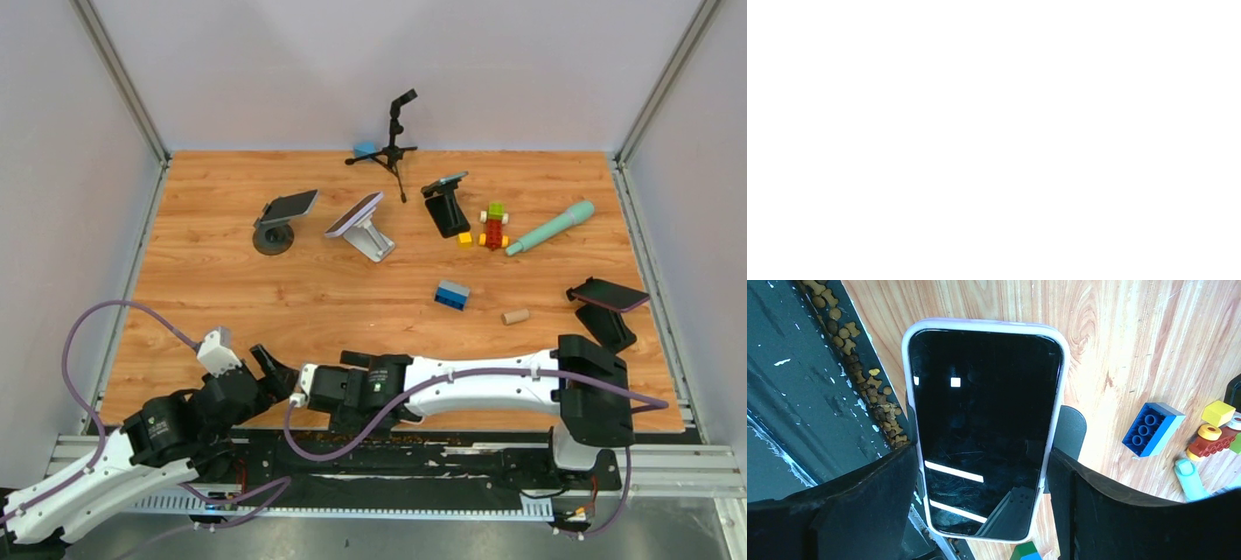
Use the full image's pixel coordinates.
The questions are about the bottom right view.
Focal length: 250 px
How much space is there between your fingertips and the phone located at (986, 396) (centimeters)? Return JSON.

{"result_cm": 4.3}

